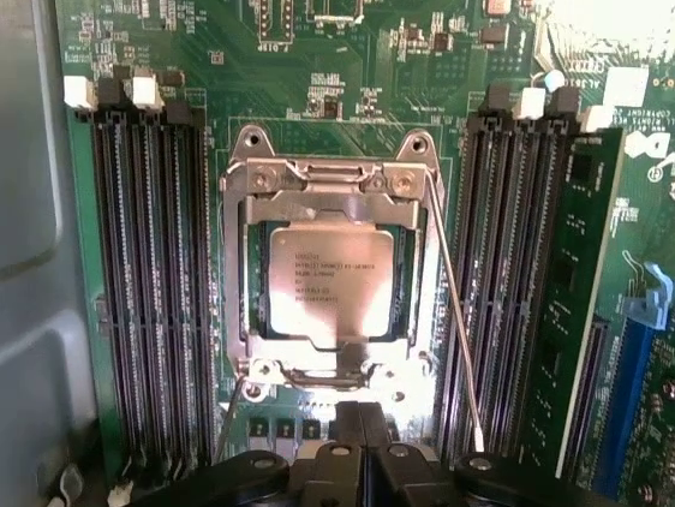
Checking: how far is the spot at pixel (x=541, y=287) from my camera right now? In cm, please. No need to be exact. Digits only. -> 17
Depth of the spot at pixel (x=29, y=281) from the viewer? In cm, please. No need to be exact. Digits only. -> 14
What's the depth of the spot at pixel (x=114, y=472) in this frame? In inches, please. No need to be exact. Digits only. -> 7
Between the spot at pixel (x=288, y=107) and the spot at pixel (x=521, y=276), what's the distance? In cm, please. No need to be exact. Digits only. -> 10
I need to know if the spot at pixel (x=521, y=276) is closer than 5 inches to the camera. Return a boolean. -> False
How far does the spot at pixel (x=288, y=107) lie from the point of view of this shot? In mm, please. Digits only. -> 158
